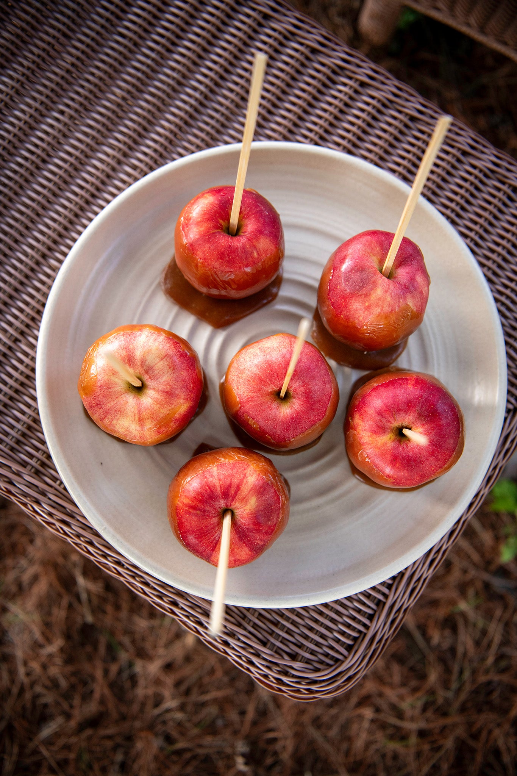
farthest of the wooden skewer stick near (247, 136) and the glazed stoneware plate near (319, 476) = glazed stoneware plate
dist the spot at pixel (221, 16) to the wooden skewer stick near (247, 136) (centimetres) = 19
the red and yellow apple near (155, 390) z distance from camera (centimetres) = 38
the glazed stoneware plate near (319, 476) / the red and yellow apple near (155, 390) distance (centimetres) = 12
